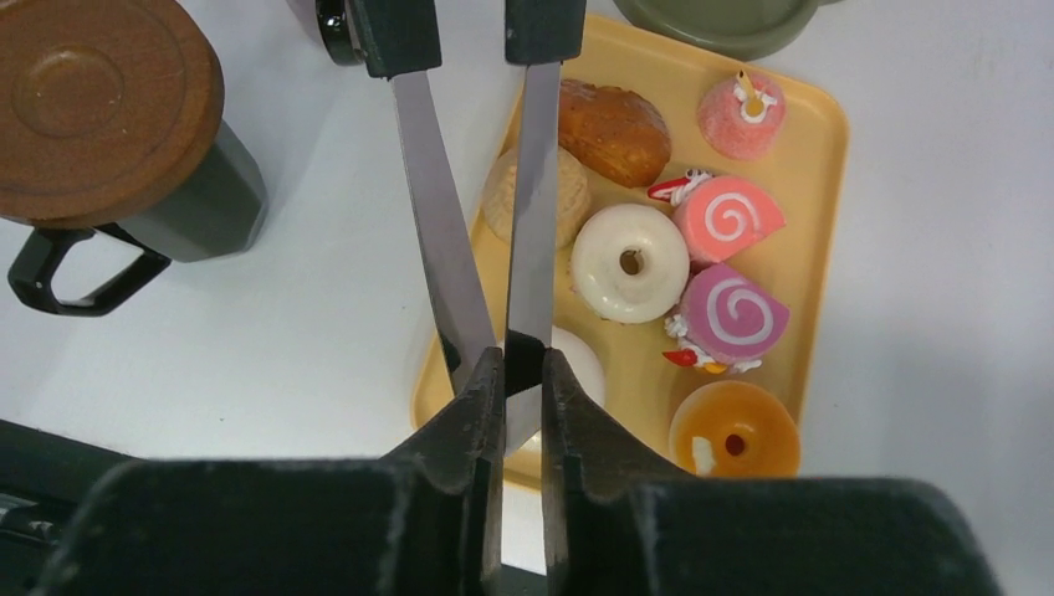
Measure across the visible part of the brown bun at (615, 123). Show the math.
Real size ≈ 5.9 cm
Edge pixels: (606, 177), (621, 89)
Size in pixels = √((621 − 606)² + (177 − 89)²) = 89 px
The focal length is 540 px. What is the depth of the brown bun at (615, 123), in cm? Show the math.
Distance = focal length × real size / size in pixels = 540 × 5.9 / 89 = 35.8 cm
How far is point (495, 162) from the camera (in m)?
0.325
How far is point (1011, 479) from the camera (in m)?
0.331
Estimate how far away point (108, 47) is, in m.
0.212
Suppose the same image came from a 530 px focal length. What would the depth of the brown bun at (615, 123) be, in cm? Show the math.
Distance = focal length × real size / size in pixels = 530 × 5.9 / 89 = 35.1 cm
